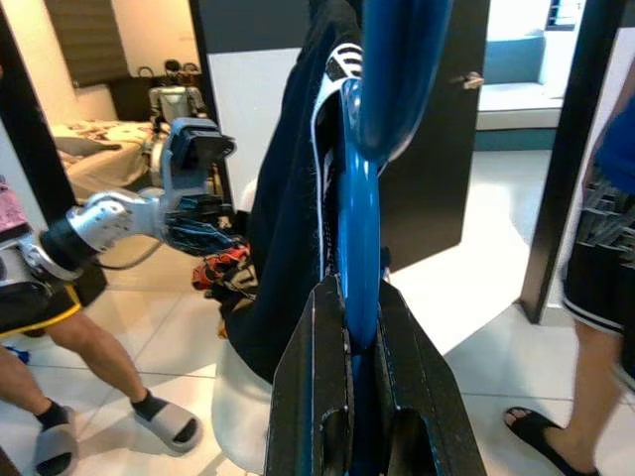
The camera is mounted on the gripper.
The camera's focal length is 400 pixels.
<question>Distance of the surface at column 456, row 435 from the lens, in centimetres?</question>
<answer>6.1cm.</answer>
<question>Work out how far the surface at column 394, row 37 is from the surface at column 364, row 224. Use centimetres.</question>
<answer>3.4cm.</answer>
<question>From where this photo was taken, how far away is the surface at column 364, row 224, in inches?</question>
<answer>3.1in.</answer>
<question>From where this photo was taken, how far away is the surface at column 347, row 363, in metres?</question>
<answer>0.070m.</answer>
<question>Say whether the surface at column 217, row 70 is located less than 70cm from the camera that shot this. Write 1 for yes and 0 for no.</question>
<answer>0</answer>
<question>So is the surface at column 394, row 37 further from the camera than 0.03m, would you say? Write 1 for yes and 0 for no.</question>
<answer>1</answer>
